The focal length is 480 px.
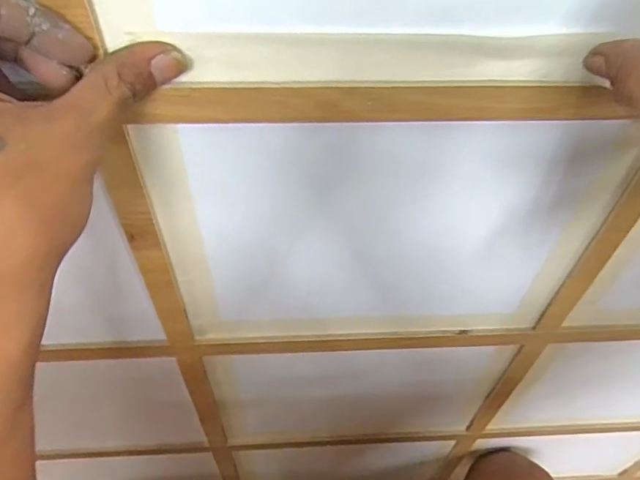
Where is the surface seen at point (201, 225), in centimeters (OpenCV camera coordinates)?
(-7.6, -1.0, 30.9)

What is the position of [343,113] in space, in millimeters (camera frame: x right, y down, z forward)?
(12, -65, 248)

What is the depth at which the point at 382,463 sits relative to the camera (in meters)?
0.720

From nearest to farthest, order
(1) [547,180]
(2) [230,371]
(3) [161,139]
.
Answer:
(3) [161,139]
(1) [547,180]
(2) [230,371]

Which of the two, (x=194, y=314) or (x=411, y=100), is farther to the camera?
(x=194, y=314)

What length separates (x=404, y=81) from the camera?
0.239 metres

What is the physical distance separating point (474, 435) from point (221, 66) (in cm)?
54.7

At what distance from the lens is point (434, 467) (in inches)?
28.09

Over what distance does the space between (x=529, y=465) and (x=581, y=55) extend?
0.567 meters

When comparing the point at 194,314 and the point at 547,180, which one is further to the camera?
the point at 194,314

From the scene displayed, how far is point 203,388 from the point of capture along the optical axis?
0.478 m

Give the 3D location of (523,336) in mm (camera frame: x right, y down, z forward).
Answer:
(182, 86, 432)

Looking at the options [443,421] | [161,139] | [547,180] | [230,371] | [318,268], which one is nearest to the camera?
[161,139]

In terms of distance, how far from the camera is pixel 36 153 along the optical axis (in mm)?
182

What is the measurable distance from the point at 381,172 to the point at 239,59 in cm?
10.4

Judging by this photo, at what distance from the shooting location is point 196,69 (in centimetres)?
23.1

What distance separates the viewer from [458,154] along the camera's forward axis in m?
0.277

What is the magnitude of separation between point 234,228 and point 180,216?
0.114ft

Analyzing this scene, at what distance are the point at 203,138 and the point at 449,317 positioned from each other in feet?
0.820

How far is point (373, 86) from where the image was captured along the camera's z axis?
23.9cm

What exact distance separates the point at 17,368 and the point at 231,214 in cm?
14.6

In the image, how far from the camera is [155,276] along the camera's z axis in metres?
0.334
